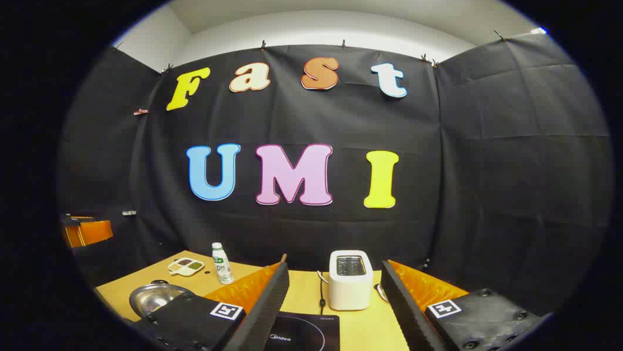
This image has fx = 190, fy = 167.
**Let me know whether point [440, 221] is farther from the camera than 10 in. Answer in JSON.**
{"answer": true}

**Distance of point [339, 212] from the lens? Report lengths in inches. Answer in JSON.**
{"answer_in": 36}

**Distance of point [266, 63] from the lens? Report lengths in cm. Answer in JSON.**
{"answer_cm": 94}

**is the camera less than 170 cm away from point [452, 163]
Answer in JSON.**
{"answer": true}

